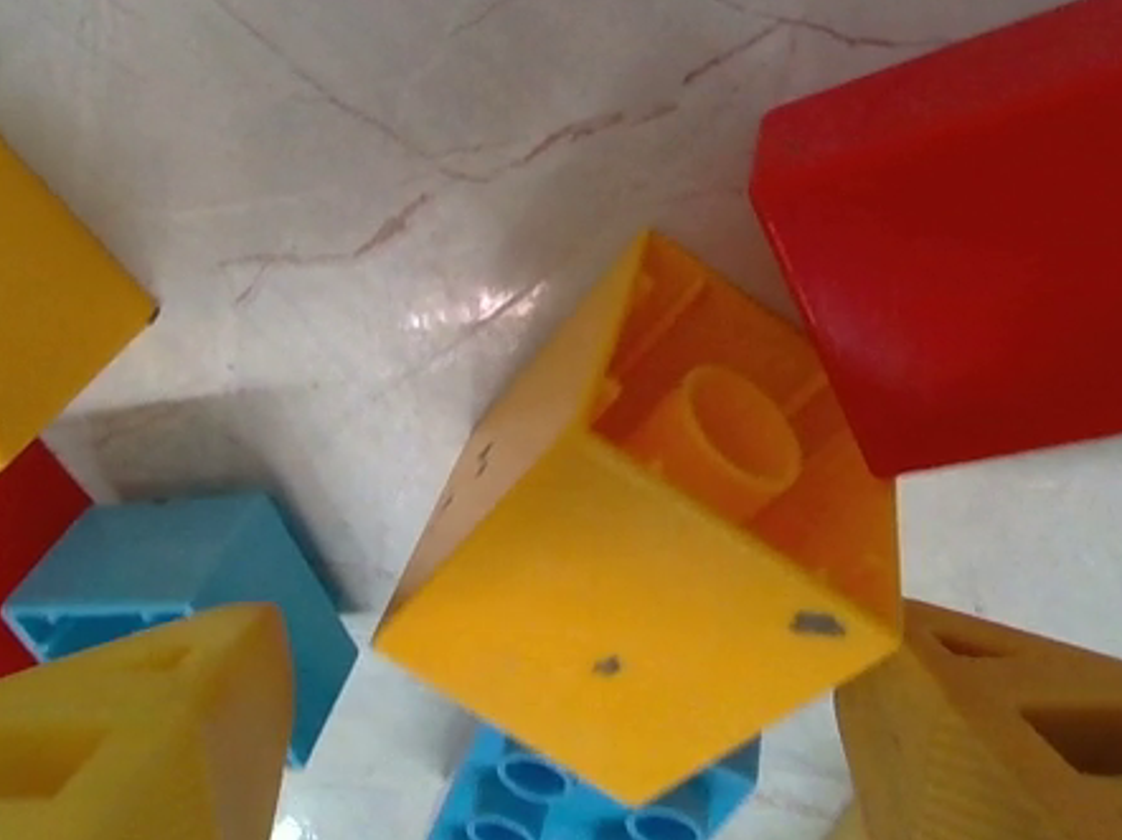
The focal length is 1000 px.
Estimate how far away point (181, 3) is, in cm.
9.9
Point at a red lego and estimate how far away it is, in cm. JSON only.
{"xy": [1077, 224], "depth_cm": 7.0}
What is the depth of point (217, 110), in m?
0.105
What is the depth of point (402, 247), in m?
0.108
